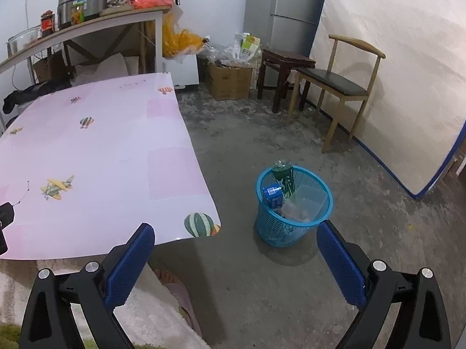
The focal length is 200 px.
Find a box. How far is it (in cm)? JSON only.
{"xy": [226, 82], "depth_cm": 145.5}
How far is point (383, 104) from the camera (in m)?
1.012
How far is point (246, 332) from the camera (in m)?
0.452
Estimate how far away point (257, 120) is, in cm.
135.7
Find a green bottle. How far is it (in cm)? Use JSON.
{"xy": [282, 169], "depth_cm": 60.5}
